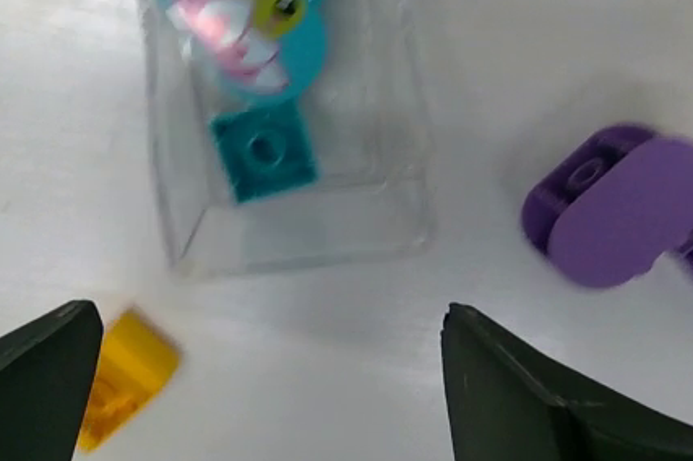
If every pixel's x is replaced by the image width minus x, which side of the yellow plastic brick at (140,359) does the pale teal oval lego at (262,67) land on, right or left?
left
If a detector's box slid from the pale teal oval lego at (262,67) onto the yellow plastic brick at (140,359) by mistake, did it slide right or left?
left
